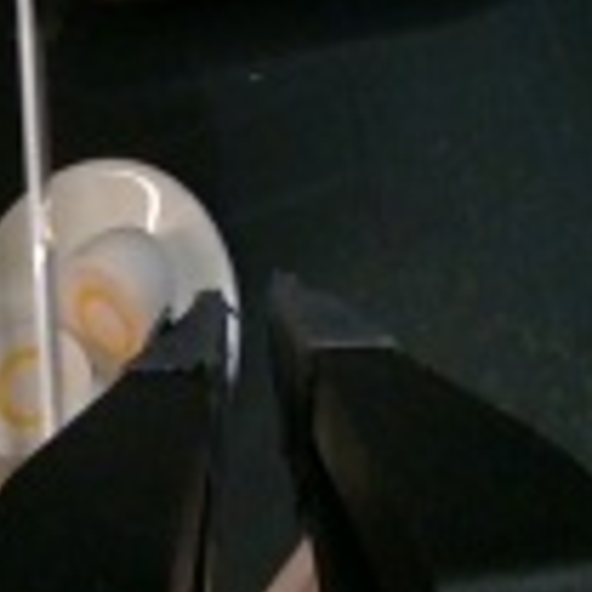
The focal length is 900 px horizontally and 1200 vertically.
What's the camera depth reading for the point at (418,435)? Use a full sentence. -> The point at (418,435) appears at a camera distance of 3.8 in.
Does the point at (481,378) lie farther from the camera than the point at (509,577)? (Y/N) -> Y.
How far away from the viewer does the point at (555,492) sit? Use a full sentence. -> The z-distance from the camera to the point at (555,492) is 3.4 in.
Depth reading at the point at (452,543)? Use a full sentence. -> From the viewpoint of this photo, the point at (452,543) is 3.2 in away.
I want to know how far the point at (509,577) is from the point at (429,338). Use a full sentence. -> distance from the point at (509,577) to the point at (429,338) is roughly 9.3 in
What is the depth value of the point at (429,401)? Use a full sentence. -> Along the camera's viewing axis, the point at (429,401) is 4.0 in out.
